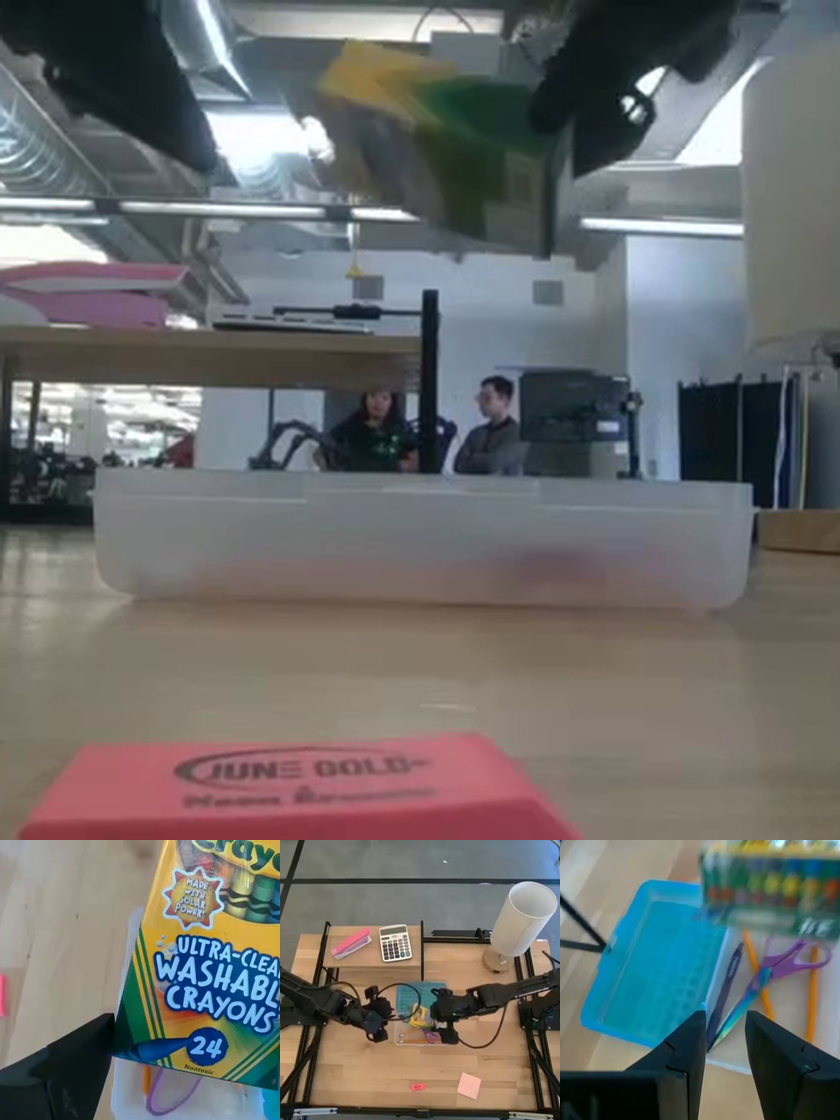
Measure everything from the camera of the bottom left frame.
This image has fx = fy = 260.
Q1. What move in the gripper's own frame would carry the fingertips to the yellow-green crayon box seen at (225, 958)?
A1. Right by 0.008 m, then up by 0.032 m, then back by 0.009 m.

